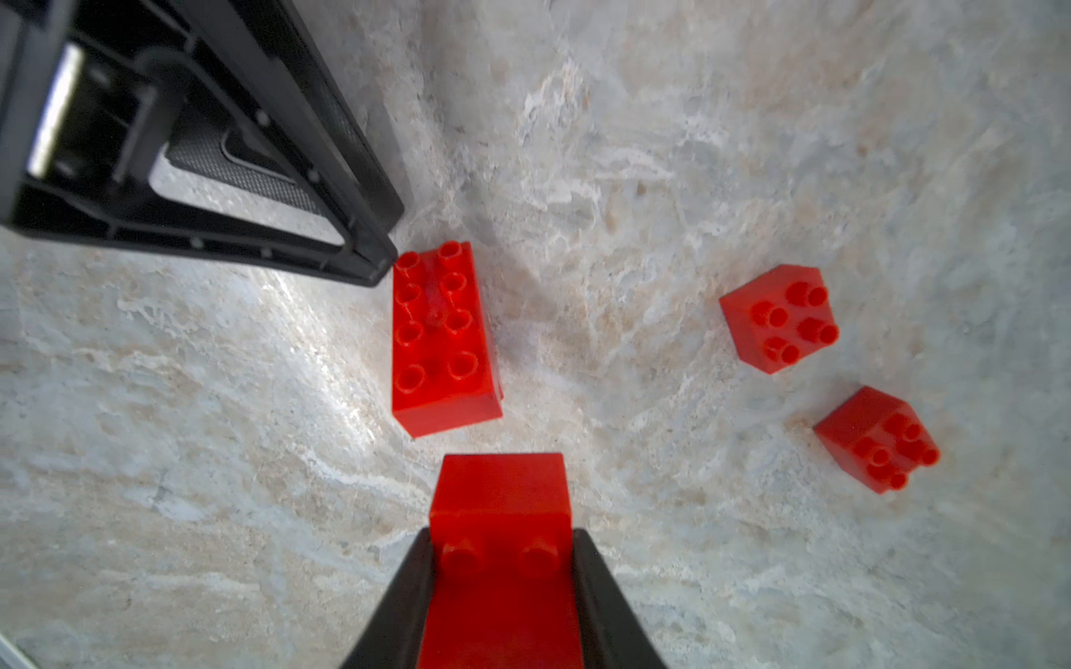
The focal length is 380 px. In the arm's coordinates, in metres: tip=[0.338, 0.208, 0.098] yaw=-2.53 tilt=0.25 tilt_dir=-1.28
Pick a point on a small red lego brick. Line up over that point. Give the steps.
Small red lego brick: pixel (778, 314)
Where the gripper would land: (515, 549)
Error right in the image ≈ 0.111 m
Error up in the image ≈ 0.045 m
Image right, in the arm's axes = (cos(yaw), sin(yaw)) = (cos(-2.53), sin(-2.53)) = (-0.819, -0.574)
Image up, in the arm's axes = (-sin(yaw), cos(yaw)) = (0.574, -0.819)
Move = error right × image right + error up × image up = 0.111 × (-0.819, -0.574) + 0.045 × (0.574, -0.819) = (-0.065, -0.101) m
Target = tip + move = (0.338, 0.208) + (-0.065, -0.101) = (0.273, 0.107) m
Length of the move = √((-0.065)² + (-0.101)²) = 0.120 m
Lined up to begin with (within 0.02 m)? 0.120 ≥ 0.02, so no
